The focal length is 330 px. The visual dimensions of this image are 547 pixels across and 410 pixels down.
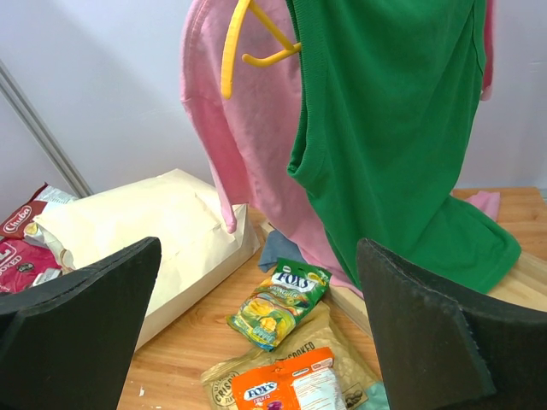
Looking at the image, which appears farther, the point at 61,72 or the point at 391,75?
the point at 61,72

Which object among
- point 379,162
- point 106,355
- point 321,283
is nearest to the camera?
point 106,355

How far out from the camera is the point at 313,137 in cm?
30.5

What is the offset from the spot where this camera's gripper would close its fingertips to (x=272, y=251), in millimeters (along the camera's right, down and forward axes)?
(9, 70, 465)

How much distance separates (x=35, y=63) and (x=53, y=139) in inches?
8.33

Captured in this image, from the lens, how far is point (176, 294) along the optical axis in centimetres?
53.5

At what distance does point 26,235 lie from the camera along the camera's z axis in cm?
70.6

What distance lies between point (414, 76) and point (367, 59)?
6.8 cm

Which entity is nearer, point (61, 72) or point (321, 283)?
point (321, 283)

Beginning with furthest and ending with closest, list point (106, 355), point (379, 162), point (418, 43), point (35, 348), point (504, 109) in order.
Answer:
point (504, 109), point (379, 162), point (418, 43), point (106, 355), point (35, 348)

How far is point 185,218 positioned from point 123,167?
1.371ft

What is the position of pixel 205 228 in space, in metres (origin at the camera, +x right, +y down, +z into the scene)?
(-0.117, 0.045, 0.594)

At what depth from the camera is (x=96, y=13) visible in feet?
2.144

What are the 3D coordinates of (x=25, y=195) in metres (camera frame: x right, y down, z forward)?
(-0.643, -0.021, 0.862)

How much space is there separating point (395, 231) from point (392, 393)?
36.1 cm

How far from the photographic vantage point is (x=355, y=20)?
0.929 feet

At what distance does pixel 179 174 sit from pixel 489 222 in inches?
22.79

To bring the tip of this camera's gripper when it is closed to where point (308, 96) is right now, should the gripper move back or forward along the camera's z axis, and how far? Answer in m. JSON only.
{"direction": "forward", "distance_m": 0.138}

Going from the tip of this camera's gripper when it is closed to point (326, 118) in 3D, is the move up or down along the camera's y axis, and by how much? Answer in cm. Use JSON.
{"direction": "up", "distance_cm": 9.9}

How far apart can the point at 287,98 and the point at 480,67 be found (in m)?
0.242

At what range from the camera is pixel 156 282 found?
52.9 cm

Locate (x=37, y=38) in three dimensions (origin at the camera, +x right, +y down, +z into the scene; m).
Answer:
(-0.513, -0.363, 0.723)

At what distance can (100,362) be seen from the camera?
3.88 inches

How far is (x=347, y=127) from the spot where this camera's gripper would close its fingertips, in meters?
0.215

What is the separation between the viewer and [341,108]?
0.311 m

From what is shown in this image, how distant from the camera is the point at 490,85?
440 millimetres
